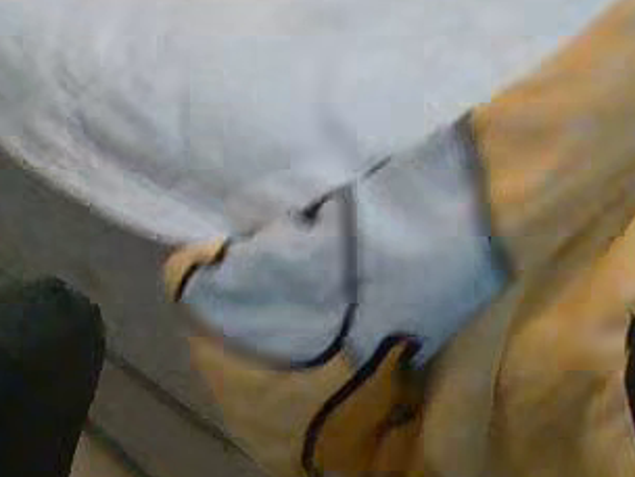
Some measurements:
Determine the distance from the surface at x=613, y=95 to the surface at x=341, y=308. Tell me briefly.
approx 151 millimeters
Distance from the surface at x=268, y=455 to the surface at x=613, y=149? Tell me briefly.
Roughly 230 millimeters in a straight line.
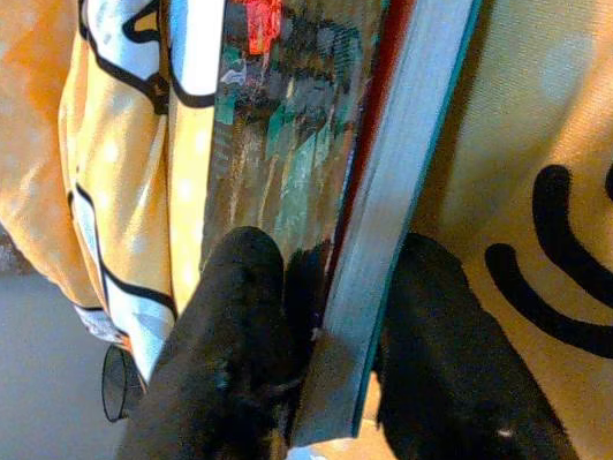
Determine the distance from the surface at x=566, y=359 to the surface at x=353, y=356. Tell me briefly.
approx 42 millimeters
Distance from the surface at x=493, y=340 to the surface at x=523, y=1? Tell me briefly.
Roughly 57 millimeters in a straight line.
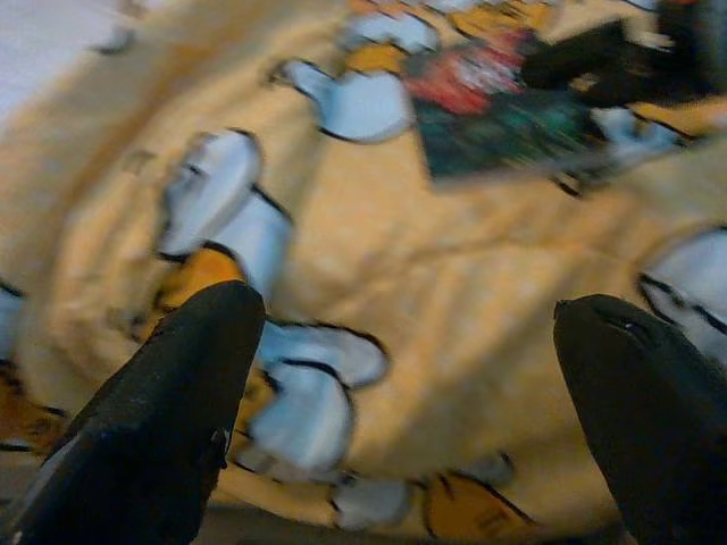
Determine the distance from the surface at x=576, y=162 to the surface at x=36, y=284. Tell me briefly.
approx 425 millimeters
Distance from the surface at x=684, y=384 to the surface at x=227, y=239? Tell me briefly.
Roughly 300 millimeters in a straight line.
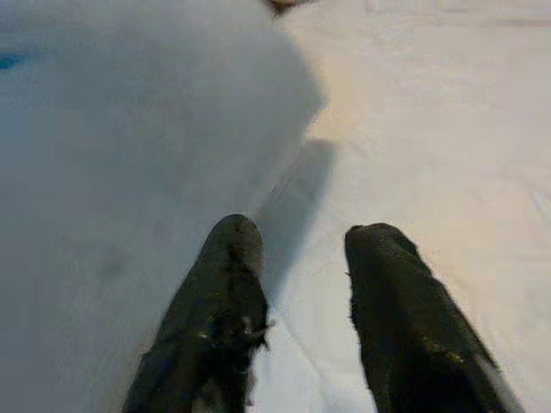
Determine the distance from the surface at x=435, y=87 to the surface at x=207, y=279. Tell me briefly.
approx 482 millimeters
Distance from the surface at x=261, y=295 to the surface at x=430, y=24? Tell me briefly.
Roughly 698 millimeters in a straight line.
